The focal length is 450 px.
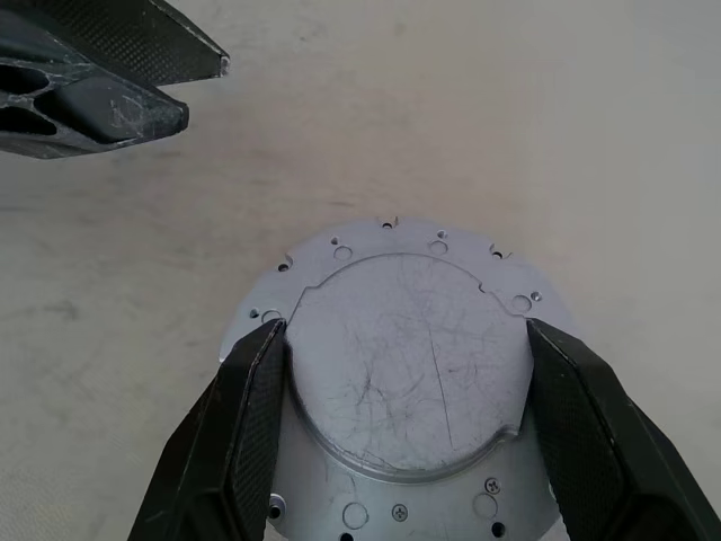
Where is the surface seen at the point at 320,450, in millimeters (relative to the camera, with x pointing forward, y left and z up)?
(90, 7, -37)

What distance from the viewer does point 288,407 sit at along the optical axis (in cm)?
9.6

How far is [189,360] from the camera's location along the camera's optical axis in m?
0.131

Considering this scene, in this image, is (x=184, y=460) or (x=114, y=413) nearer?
(x=184, y=460)

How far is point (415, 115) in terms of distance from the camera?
0.653 feet

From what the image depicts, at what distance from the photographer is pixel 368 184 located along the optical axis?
17.5 cm

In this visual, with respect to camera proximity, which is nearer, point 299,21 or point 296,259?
point 296,259

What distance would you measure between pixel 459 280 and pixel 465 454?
1.59 inches

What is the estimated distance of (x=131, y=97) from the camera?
83 millimetres

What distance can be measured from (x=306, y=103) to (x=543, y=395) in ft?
0.525

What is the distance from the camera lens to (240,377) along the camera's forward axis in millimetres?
78

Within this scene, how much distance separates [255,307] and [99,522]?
0.212ft

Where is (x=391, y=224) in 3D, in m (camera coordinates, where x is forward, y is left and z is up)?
(0.121, -0.010, 0.012)

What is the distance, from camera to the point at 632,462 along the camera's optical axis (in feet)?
0.208

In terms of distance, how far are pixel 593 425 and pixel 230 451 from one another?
0.186ft

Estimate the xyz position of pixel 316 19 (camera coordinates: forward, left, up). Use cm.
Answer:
(24.2, 2.1, 13.6)

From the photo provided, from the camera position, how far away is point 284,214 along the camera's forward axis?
16.4cm

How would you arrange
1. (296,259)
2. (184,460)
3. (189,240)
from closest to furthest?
(184,460)
(296,259)
(189,240)

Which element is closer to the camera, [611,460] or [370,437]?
[611,460]

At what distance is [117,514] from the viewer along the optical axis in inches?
4.24

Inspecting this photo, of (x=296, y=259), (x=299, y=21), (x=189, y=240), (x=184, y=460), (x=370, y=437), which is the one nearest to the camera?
(x=184, y=460)

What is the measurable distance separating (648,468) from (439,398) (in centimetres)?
3.7

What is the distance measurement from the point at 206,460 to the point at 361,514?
1.33 inches
